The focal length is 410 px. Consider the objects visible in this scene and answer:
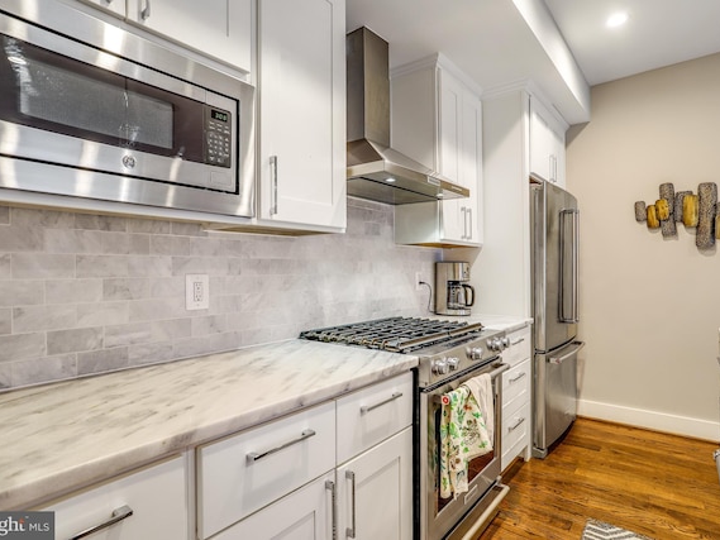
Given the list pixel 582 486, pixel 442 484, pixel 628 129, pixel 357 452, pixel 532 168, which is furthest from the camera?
pixel 628 129

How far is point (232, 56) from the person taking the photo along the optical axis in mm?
1313

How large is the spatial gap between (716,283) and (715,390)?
0.80 meters

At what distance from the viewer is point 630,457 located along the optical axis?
108 inches

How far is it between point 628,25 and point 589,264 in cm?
182

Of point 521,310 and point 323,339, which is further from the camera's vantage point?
point 521,310

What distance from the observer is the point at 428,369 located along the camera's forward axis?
1542mm

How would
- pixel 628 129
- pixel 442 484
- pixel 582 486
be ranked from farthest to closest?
pixel 628 129 > pixel 582 486 > pixel 442 484

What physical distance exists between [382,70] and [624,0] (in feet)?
4.98

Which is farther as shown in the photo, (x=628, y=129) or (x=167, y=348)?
(x=628, y=129)

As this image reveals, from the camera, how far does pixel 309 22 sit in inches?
61.9

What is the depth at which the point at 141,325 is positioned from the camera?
1.39 meters

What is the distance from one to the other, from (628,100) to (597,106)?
23 cm

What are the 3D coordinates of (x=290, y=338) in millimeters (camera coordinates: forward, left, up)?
(1906, 322, -318)

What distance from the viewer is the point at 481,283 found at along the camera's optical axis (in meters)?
2.93

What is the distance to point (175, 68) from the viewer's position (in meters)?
1.18

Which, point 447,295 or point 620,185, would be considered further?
point 620,185

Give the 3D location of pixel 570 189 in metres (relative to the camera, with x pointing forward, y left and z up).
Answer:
(3.63, -1.90, 0.73)

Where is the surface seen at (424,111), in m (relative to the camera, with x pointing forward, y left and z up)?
(2.45, -0.39, 0.95)

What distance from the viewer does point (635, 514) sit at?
2.09 m

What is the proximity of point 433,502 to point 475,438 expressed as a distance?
1.02 feet

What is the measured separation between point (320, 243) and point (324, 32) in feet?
3.06

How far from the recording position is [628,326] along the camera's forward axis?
3348 millimetres
